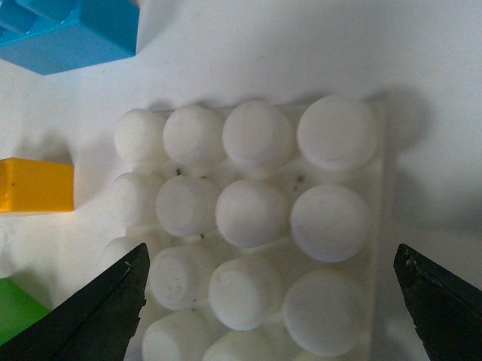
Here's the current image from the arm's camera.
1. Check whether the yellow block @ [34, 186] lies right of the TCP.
no
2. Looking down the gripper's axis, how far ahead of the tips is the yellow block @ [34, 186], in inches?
3.2 in
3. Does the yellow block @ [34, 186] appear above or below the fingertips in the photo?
above
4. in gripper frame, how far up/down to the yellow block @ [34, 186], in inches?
0.9 in down
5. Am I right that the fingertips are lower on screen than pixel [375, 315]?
no
